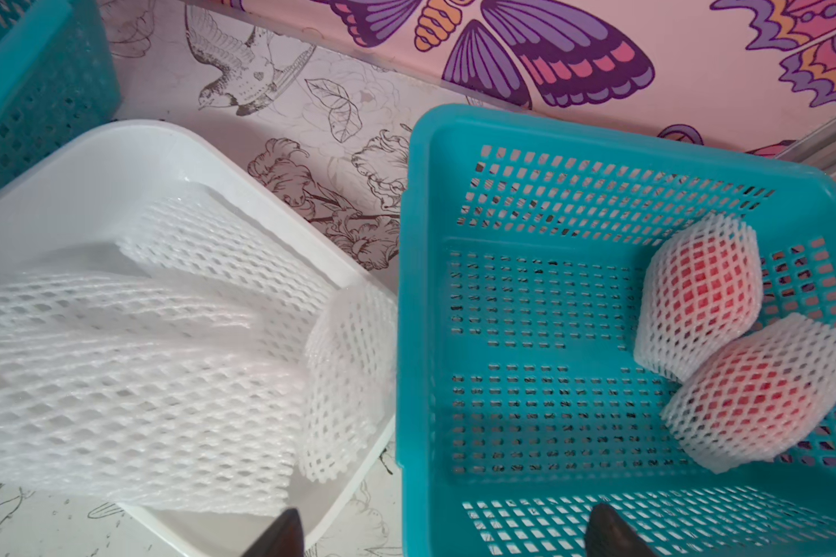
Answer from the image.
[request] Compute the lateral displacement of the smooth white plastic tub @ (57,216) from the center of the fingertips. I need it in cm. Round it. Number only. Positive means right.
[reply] -24
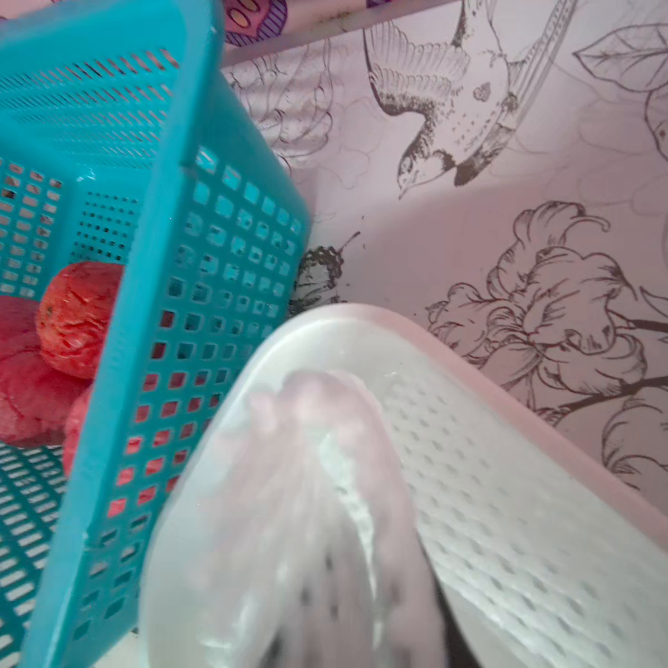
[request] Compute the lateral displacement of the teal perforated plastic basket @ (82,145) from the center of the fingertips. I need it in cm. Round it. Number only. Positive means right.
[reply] -21
